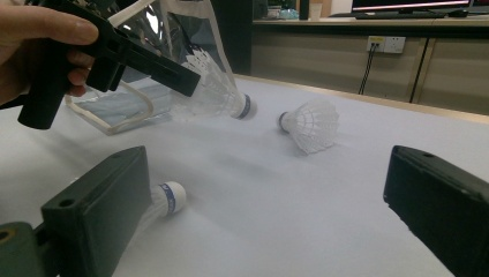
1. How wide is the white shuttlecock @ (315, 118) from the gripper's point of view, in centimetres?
~6.3 centimetres
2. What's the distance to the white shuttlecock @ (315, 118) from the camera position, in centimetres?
~30.1 centimetres
